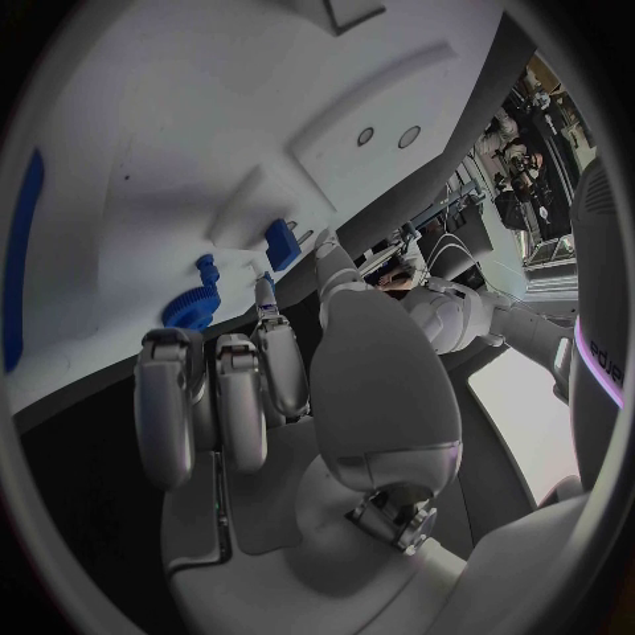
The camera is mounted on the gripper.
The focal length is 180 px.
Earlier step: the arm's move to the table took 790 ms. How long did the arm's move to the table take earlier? The arm's move to the table took 790 ms.
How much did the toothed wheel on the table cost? Can't tell from a photo
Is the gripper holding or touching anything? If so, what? Can't tell for sure from this view
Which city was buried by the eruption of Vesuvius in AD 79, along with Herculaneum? Pompeii was buried by that eruption.
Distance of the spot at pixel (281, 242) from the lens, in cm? Around 11.6 cm
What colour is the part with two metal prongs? The pronged part is blue.
